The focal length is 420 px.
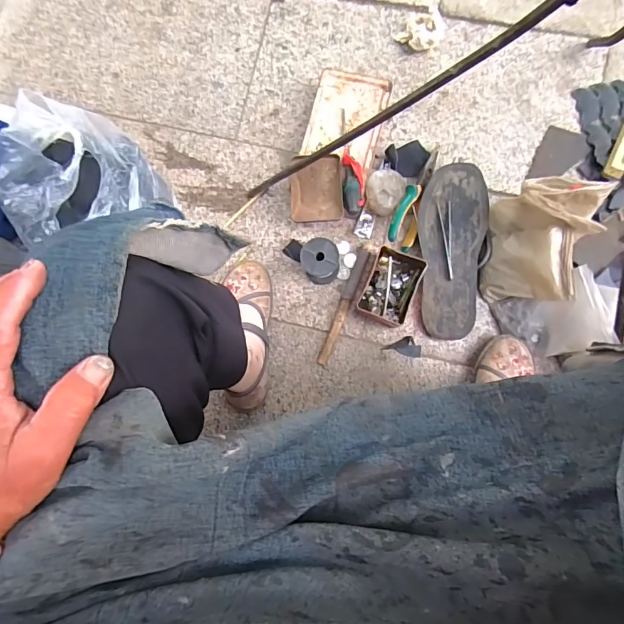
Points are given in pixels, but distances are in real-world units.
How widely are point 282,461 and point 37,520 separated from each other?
142 millimetres

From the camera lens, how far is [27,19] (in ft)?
2.636

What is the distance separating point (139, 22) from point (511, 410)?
0.919 metres

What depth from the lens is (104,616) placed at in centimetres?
22.4

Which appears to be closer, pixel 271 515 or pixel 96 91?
pixel 271 515

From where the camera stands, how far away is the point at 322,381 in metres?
0.692

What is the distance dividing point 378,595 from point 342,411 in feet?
0.373

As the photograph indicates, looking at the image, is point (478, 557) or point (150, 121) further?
point (150, 121)

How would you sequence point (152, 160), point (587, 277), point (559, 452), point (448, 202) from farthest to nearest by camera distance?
point (152, 160)
point (448, 202)
point (587, 277)
point (559, 452)

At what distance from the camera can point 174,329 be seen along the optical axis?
292 millimetres

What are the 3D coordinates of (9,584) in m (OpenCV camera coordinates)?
(-0.158, 0.142, 0.217)

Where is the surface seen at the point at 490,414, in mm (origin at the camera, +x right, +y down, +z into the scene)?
(122, 70, 285)

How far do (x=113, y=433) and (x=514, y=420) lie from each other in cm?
24.8

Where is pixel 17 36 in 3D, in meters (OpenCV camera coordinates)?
(-0.567, -0.531, 0.801)

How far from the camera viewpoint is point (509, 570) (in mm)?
221

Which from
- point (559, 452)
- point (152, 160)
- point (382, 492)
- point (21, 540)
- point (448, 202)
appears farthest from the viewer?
point (152, 160)

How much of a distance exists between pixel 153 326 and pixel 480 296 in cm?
56.7

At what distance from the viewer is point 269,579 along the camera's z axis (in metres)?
0.242

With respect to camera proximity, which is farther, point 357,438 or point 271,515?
point 357,438

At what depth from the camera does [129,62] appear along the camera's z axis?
0.781 meters

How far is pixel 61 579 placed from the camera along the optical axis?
0.743ft

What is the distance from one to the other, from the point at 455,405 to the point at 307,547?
0.453 feet

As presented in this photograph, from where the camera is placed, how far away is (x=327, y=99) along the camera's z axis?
69.6 cm
